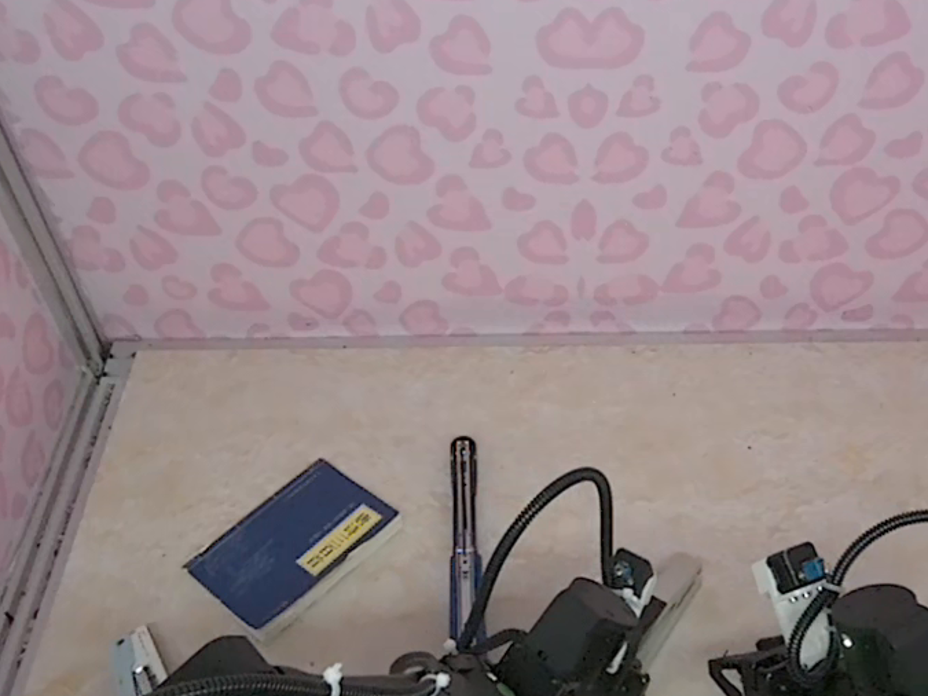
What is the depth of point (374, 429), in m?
1.148
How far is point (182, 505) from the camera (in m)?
1.083
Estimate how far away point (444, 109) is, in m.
1.032
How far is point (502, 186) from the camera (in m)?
1.105
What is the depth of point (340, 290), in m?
1.206
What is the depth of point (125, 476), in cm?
111.5
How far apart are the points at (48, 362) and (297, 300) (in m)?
0.290
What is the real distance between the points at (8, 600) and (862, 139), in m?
1.004
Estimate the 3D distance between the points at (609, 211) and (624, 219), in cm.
2.3
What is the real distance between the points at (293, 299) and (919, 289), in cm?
73.9
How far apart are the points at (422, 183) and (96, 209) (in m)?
0.355
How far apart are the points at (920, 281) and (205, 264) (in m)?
0.830
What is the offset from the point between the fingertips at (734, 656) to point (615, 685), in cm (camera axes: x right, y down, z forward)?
-10.7, 1.0, -5.7
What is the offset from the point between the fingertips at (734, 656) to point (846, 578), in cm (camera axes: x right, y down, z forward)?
6.0, -8.4, -11.5
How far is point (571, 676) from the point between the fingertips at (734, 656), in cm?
21.3
